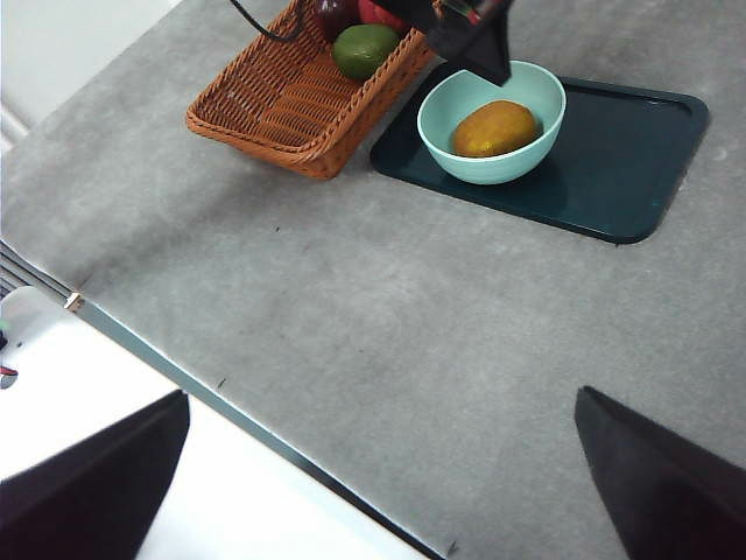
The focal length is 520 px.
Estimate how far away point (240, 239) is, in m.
0.515
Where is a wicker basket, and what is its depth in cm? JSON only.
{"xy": [281, 104], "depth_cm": 60.4}
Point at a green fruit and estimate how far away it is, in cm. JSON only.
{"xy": [361, 49], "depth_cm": 53.6}
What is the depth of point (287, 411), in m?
0.399
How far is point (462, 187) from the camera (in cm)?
47.1
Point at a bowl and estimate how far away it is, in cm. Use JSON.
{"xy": [532, 86], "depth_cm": 45.3}
